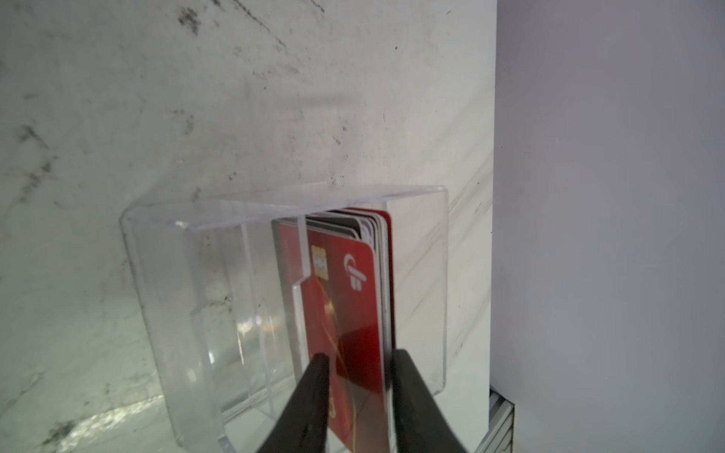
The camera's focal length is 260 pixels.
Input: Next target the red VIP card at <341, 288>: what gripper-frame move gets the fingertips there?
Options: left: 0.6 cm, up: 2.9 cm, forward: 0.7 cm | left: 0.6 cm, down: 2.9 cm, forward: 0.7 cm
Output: left: 0.6 cm, up: 2.9 cm, forward: 0.7 cm
